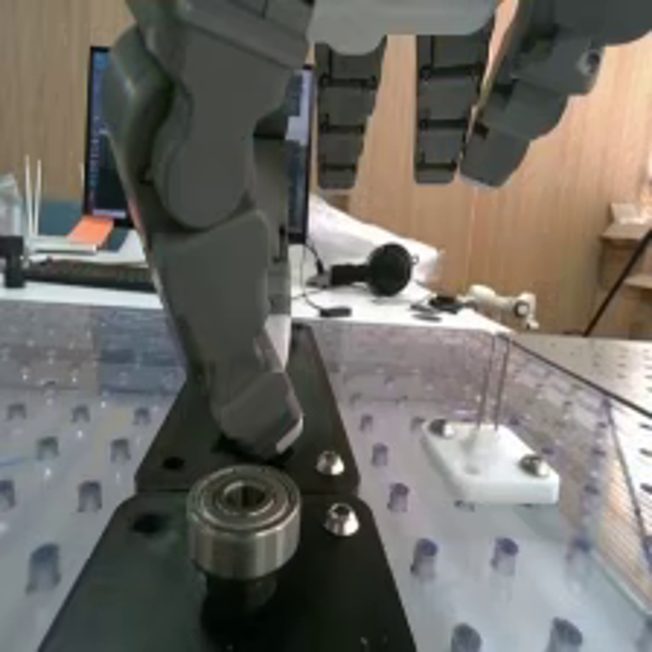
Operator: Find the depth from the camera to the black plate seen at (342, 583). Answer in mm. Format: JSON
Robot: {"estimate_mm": 88}
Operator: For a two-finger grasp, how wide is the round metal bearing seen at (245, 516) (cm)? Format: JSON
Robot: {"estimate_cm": 2.2}
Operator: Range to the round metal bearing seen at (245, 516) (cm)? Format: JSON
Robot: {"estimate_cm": 7.9}
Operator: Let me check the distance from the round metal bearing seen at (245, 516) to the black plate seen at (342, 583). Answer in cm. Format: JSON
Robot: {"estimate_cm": 2.6}
